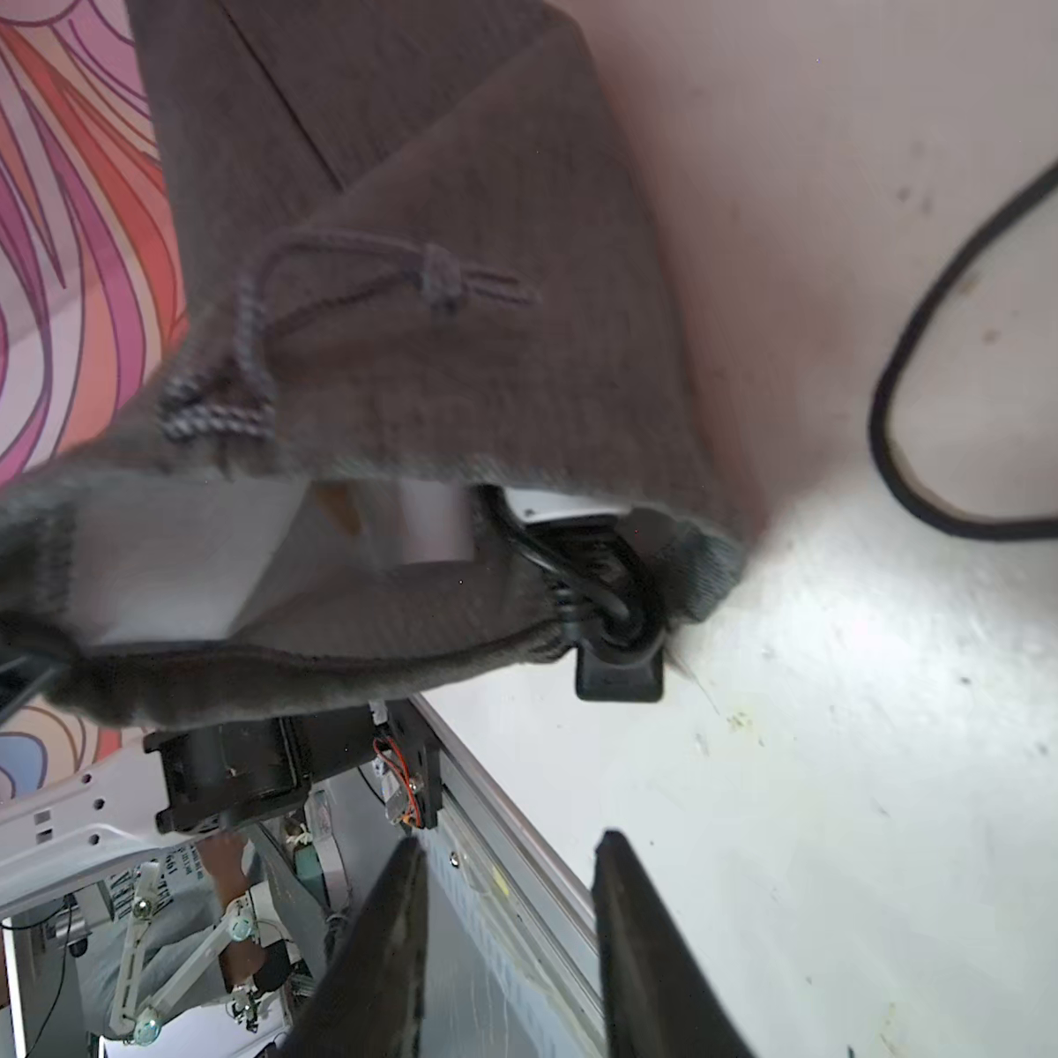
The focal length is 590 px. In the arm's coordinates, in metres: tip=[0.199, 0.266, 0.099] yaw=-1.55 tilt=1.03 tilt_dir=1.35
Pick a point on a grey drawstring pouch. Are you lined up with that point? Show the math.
Grey drawstring pouch: at (430, 275)
Spot straight below the gripper: (846, 702)
Error right in the image ≈ -0.038 m
Error up in the image ≈ 0.087 m
Image right, in the arm's axes = (cos(yaw), sin(yaw)) = (cos(-1.55), sin(-1.55)) = (0.021, -1.000)
Image up, in the arm's axes = (-sin(yaw), cos(yaw)) = (1.000, 0.021)
Move = error right × image right + error up × image up = -0.038 × (0.021, -1.000) + 0.087 × (1.000, 0.021) = (0.086, 0.040) m
Target = tip + move = (0.199, 0.266) + (0.086, 0.040) = (0.285, 0.306) m
Length of the move = √(0.086² + 0.040²) = 0.095 m
Lined up (within 0.02 m)? 0.095 ≥ 0.02, so no
